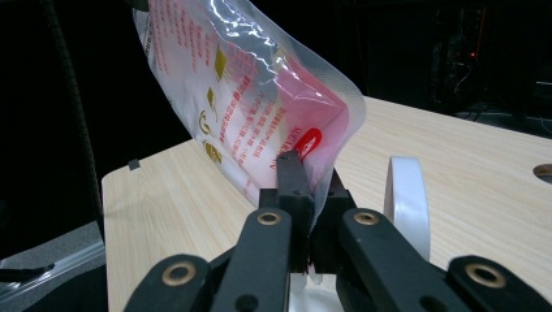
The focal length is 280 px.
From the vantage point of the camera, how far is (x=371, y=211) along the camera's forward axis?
75 millimetres

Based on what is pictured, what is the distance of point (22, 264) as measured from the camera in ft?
4.413

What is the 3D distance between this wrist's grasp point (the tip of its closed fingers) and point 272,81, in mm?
39

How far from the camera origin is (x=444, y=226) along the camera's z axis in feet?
1.020

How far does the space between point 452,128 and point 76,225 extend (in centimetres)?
159.0

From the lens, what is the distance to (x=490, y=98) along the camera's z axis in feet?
5.605

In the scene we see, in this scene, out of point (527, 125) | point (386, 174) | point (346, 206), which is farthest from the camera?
point (527, 125)

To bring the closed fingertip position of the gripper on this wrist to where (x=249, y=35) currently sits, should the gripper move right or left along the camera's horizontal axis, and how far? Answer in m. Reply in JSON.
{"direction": "left", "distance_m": 0.020}

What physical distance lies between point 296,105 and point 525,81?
68.80 inches

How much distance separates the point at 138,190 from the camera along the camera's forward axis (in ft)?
1.669

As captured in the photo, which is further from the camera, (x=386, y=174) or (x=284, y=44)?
(x=386, y=174)

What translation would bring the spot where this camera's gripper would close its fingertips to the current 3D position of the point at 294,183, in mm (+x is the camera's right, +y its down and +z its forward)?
(-3, 2, -26)

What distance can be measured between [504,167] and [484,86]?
1.741 metres

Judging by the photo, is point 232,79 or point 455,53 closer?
point 232,79

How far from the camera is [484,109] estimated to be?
1696mm

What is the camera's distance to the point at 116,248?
1.268 ft

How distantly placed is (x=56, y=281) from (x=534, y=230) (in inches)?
62.60

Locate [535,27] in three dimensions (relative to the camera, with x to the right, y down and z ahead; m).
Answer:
(1.163, -0.572, 1.261)

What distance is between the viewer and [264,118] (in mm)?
130

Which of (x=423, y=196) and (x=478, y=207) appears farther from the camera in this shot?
(x=478, y=207)

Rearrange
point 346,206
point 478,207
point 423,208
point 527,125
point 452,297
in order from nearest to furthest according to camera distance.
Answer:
point 452,297 → point 346,206 → point 423,208 → point 478,207 → point 527,125

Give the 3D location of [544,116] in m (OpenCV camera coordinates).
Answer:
(1.490, -0.218, 1.556)

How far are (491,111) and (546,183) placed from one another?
168.7 centimetres

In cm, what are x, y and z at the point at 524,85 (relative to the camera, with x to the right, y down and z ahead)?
(120.8, -34.4, 136.5)

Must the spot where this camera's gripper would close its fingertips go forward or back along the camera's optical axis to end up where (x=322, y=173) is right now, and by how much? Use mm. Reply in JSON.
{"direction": "back", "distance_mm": 20}

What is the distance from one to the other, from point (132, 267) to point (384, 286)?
377 millimetres

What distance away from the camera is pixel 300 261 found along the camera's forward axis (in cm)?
8.2
